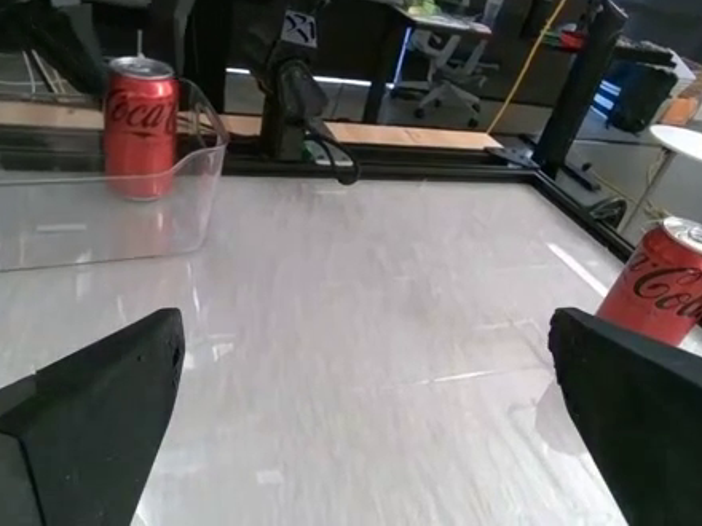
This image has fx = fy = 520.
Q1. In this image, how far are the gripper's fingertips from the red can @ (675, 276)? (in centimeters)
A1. About 38.0 centimetres.

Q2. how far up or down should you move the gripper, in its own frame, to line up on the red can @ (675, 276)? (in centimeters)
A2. Down 10.6 centimetres.

